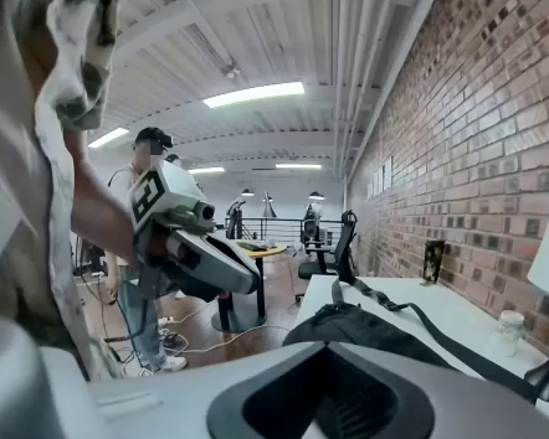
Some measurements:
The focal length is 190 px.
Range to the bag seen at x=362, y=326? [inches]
The camera is 11.8 inches from the bag seen at x=362, y=326.
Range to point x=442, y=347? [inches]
The camera is 8.9 inches from point x=442, y=347.
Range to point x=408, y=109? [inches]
The camera is 42.7 inches from point x=408, y=109.
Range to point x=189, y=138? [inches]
The camera is 193.3 inches from point x=189, y=138.
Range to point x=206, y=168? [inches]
The camera is 230.2 inches from point x=206, y=168.
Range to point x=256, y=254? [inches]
The camera is 55.5 inches from point x=256, y=254.
